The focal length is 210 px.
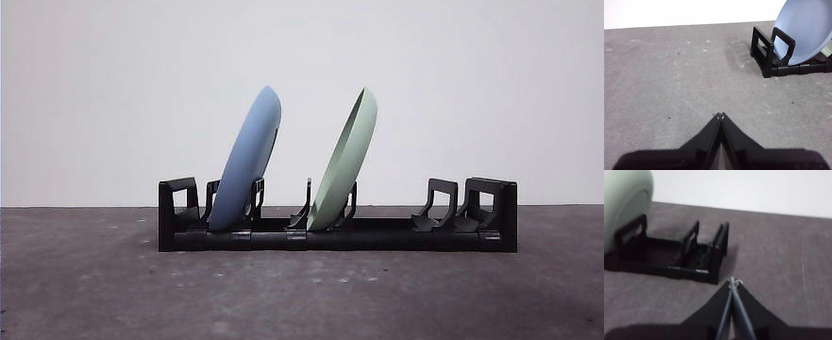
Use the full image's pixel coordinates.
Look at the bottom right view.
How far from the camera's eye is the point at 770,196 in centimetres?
73.1

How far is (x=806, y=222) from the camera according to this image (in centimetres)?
68.6

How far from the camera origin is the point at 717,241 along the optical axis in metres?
0.368

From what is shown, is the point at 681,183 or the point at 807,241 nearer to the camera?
the point at 807,241

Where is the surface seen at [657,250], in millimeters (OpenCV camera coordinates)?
(-130, -11, 469)

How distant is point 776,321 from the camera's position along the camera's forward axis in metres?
0.084

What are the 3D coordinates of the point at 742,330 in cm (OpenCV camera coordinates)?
(1.1, 3.4, 9.6)

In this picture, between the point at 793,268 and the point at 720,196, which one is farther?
the point at 720,196

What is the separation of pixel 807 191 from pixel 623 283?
630 millimetres

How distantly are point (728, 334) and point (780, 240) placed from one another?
1.548 feet

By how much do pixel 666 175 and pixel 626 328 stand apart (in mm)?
771

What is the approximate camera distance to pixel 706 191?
29.86 inches

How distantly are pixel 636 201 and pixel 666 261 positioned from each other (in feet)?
0.410

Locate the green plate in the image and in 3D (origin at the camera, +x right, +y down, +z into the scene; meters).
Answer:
[616, 206], at (-0.157, -0.077, 0.339)

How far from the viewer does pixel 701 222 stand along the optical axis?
2.101 feet

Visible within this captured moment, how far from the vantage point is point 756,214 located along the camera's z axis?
72.9 cm

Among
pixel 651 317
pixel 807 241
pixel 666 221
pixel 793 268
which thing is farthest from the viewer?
pixel 666 221

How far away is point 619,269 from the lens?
40.6cm
